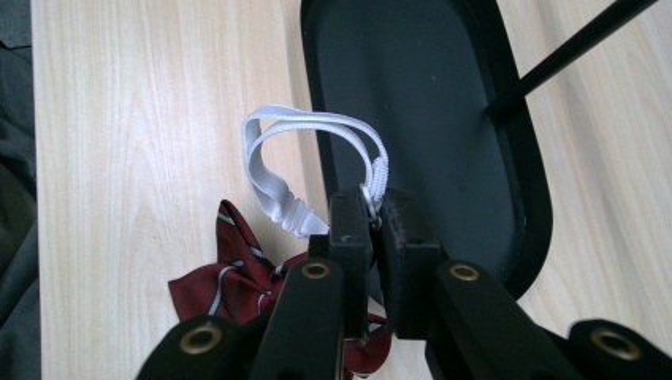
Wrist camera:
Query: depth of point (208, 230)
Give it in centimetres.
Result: Estimated at 24.6 centimeters.
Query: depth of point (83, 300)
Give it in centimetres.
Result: Estimated at 23.1 centimeters.
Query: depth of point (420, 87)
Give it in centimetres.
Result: Estimated at 27.8 centimeters.
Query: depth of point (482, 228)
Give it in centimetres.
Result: Estimated at 26.1 centimeters.
